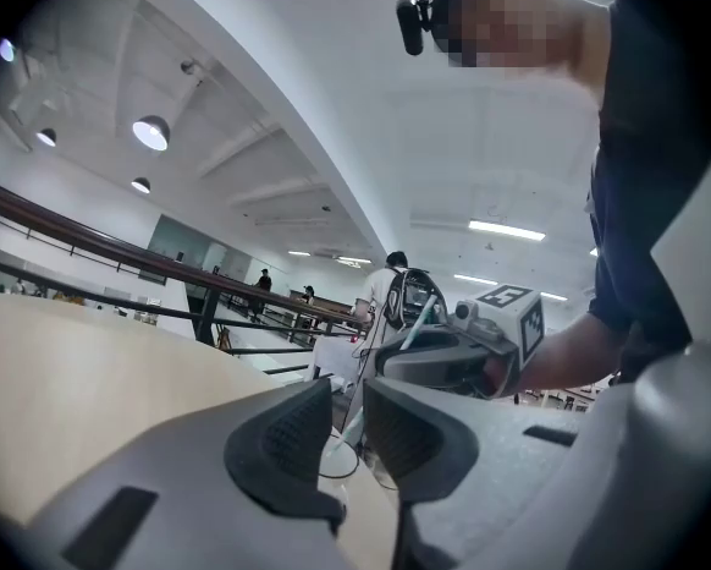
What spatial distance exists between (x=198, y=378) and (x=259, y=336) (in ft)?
13.028

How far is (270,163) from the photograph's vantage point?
333.4cm

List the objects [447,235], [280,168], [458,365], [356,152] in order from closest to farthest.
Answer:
[458,365], [356,152], [280,168], [447,235]

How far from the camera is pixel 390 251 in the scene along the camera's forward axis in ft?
10.025

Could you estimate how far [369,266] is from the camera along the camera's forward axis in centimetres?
624.0

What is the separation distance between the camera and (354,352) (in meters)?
1.307

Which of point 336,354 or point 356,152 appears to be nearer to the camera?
point 336,354

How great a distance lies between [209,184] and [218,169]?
3.840ft

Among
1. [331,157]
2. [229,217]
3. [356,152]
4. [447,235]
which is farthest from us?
[229,217]

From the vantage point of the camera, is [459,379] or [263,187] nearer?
[459,379]

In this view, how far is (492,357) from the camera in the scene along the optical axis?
154 millimetres

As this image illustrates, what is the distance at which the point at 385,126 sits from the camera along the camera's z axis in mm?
2062

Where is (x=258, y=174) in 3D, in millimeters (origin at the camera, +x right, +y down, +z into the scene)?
(-2310, -2687, 3763)

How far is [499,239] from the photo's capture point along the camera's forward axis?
137.74 inches

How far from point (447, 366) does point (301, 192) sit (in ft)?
15.994

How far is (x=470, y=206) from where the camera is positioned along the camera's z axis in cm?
306.9

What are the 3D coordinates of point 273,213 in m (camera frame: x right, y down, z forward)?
(-2.672, -2.356, 5.515)

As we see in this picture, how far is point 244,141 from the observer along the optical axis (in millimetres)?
2751

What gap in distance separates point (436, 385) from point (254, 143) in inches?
172.42

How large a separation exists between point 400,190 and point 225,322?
338.7 centimetres

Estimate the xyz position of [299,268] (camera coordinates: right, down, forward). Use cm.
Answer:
(-208.1, -62.9, 672.3)

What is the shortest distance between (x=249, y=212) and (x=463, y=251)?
6.894 metres

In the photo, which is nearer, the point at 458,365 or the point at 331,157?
the point at 458,365
